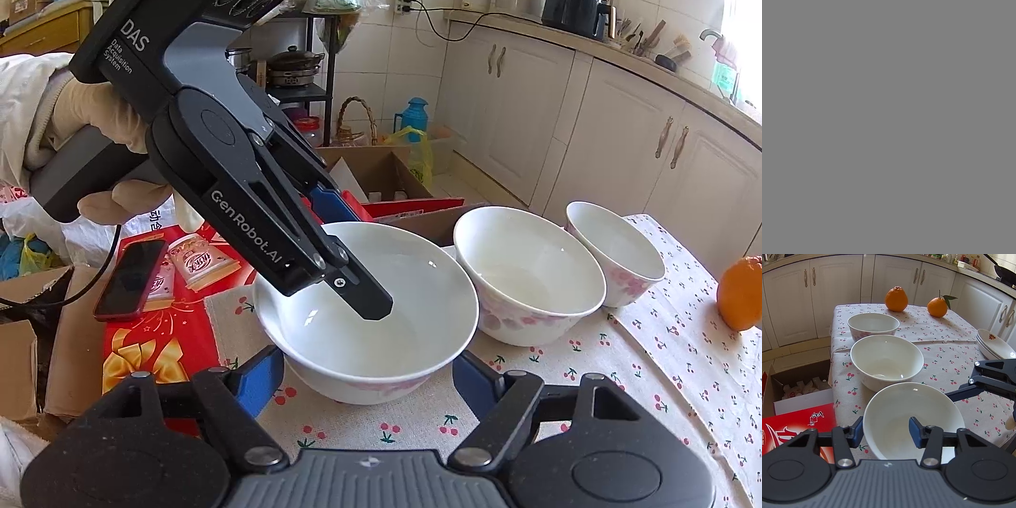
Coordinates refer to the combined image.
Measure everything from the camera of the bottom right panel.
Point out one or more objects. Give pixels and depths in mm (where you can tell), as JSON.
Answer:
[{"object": "open cardboard box", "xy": [798, 379], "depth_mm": 629}, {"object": "red box", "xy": [782, 439]}, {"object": "cherry-print tablecloth", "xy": [948, 352], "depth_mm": 348}, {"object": "large bowl", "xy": [896, 413], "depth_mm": 176}, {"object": "small bowl", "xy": [873, 322], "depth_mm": 327}]

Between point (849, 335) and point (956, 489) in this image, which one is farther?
point (849, 335)

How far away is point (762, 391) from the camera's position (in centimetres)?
43.8

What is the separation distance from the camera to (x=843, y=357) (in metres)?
0.274

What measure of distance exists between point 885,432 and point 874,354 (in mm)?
142

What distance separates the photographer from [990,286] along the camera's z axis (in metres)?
0.699

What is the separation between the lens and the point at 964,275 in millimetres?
901

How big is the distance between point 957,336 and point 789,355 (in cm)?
130.1

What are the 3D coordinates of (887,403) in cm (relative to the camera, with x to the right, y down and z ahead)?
(-0.2, 2.6, 17.0)

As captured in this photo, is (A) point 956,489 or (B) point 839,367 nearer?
(A) point 956,489

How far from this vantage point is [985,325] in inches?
35.01

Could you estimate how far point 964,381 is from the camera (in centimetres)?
27.8

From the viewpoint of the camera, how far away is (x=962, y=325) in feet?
1.708

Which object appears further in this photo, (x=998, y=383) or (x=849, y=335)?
(x=849, y=335)

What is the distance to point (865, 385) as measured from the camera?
8.55 inches

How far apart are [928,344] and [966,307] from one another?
104.2 cm

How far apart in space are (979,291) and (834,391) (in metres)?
1.239

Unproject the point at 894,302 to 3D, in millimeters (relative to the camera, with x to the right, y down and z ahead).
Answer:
(19, -269, 446)
